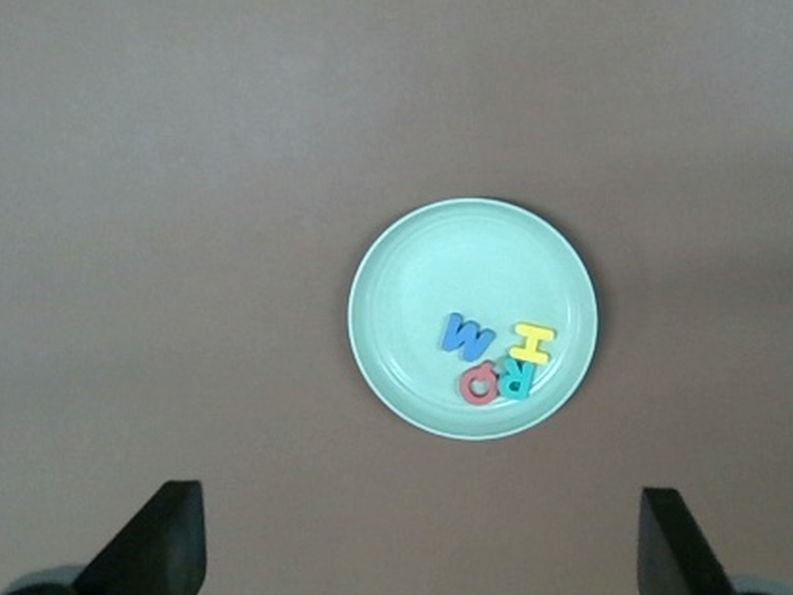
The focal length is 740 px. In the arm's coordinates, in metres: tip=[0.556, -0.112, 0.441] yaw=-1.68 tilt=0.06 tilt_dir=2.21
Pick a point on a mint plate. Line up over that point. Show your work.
Mint plate: pixel (426, 271)
Going straight down, the gripper lands at: (484, 249)
Offset right in the image ~ -0.048 m
Offset up in the image ~ -0.018 m
Image right, in the arm's axes = (cos(yaw), sin(yaw)) = (cos(-1.68), sin(-1.68)) = (-0.109, -0.994)
Image up, in the arm's axes = (-sin(yaw), cos(yaw)) = (0.994, -0.109)
Move = offset right * image right + offset up * image up = -0.048 * (-0.109, -0.994) + (-0.018) * (0.994, -0.109) = (-0.013, 0.050) m
Target = tip + move = (0.556, -0.112) + (-0.013, 0.050) = (0.543, -0.062) m
Distance to move = sqrt((-0.013)**2 + 0.050**2) = 0.052 m
Lined up to begin with (within 0.02 m)? 0.052 >= 0.02, so no
